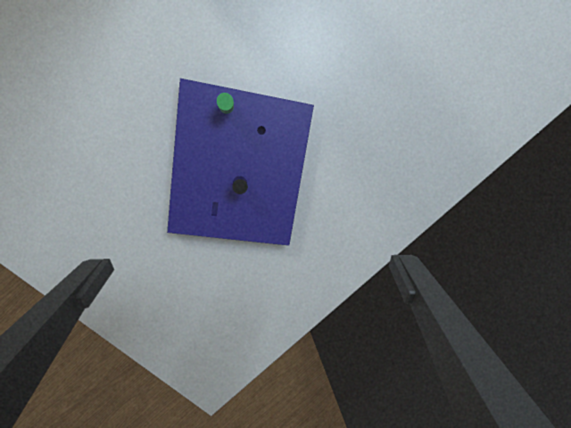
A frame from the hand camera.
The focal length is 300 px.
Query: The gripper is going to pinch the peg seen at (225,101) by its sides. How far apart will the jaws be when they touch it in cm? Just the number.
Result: 1.1
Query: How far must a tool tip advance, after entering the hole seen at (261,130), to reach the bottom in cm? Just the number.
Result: 1.0
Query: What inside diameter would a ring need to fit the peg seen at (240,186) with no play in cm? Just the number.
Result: 1.1
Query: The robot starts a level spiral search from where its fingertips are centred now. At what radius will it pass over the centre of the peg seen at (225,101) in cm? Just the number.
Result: 6.0
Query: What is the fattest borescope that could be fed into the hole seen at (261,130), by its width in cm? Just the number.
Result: 0.6
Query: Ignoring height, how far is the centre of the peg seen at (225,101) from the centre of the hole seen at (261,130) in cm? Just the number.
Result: 3.0
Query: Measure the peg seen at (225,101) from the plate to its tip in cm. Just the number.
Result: 2.5
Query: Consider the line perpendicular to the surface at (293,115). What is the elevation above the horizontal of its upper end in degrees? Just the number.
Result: 90
